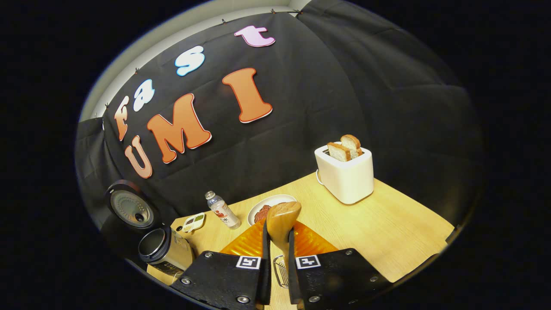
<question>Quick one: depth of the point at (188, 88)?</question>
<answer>20.1 inches.</answer>
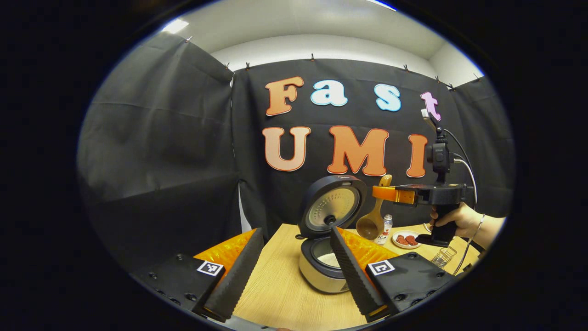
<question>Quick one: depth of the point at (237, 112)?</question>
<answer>37.1 inches.</answer>
